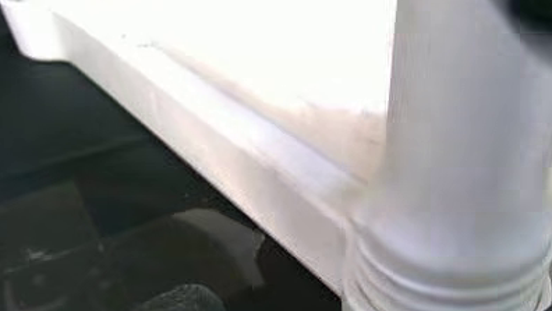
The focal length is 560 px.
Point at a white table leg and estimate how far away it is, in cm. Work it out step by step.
Position in the image: (450, 244)
Edges: (385, 152), (548, 171)
Size in pixels = √((548 − 385)² + (171 − 152)²) = 164 px
True size ≈ 3.2 cm
Distance from the camera = focal length × true size ÷ size in pixels = 560 × 3.2 ÷ 164 = 10.9 cm
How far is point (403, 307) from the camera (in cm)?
12.0
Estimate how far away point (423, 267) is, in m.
0.113
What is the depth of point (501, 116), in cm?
9.4
